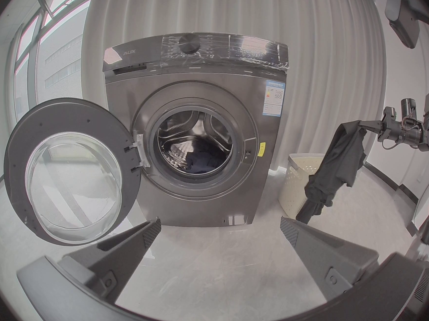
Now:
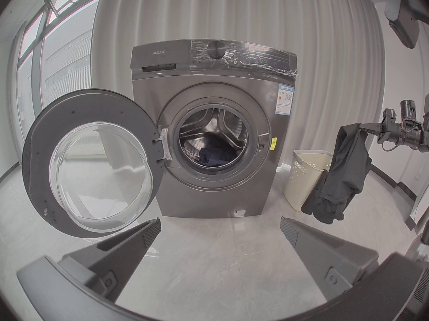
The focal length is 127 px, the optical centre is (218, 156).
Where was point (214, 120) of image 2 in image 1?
[200, 122]
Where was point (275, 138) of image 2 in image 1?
[263, 143]
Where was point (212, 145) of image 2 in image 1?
[199, 149]
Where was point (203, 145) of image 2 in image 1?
[191, 149]
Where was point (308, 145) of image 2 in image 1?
[305, 148]
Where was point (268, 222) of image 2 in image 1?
[259, 231]
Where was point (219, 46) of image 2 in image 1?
[192, 39]
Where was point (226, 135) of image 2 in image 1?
[215, 138]
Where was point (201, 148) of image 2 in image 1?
[188, 152]
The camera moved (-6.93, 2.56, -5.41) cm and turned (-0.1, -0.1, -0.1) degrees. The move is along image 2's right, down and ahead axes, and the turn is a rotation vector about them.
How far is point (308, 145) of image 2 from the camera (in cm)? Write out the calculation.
Same point in image 1: (305, 148)
Lens distortion: too large to triangulate
Depth by eye ≈ 115.7 cm
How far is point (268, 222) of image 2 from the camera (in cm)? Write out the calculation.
Same point in image 1: (259, 231)
Lens distortion: too large to triangulate
Depth by eye ≈ 69.0 cm
